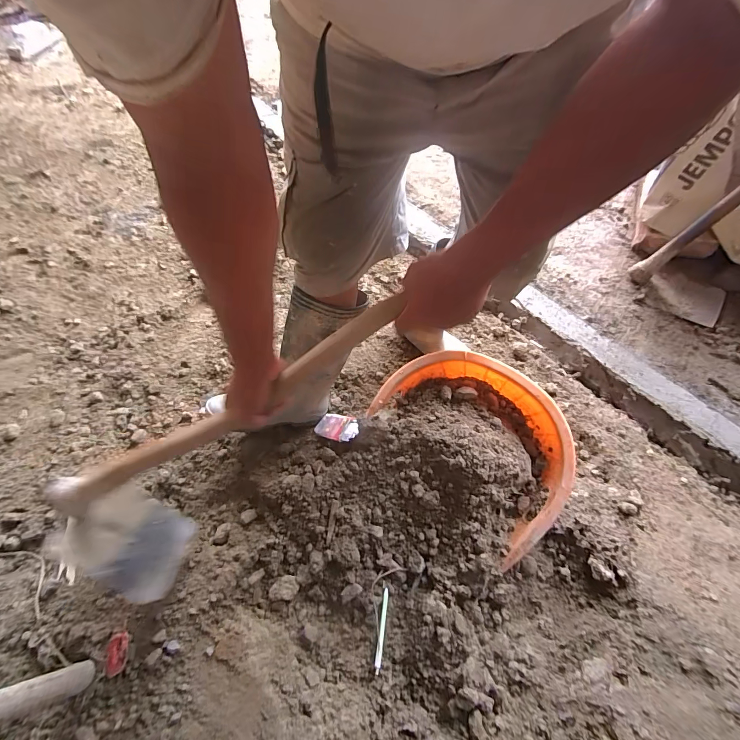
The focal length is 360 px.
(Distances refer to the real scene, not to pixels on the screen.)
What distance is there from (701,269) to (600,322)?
1.298ft

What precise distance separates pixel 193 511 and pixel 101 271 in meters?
0.833

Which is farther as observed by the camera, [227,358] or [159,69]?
[227,358]

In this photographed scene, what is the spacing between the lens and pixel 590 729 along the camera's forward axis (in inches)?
24.56

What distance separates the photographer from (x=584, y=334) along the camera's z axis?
1005 millimetres

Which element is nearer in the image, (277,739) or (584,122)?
(584,122)

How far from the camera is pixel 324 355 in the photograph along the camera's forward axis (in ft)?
1.570

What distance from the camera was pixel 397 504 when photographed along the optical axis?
777mm

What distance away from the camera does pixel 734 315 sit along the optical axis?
1.084 metres

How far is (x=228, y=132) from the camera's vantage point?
312 mm

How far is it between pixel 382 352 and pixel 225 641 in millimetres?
713

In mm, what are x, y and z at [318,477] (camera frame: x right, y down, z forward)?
(-112, 235, 799)

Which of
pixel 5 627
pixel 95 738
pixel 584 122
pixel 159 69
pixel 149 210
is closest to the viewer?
pixel 159 69

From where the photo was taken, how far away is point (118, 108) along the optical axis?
1507 mm

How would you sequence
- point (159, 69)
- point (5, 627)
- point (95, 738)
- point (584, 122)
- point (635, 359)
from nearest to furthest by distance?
1. point (159, 69)
2. point (584, 122)
3. point (95, 738)
4. point (5, 627)
5. point (635, 359)

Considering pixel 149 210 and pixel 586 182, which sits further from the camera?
pixel 149 210

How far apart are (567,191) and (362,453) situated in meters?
0.624

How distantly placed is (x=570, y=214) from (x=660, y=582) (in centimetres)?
75.6

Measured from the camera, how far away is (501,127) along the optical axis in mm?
439

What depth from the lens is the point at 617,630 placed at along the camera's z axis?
0.683m

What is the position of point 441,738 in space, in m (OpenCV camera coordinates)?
(0.127, 0.653, 0.646)

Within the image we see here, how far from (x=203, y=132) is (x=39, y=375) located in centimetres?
102.0

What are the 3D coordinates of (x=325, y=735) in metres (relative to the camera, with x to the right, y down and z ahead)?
(-0.079, 0.646, 0.645)
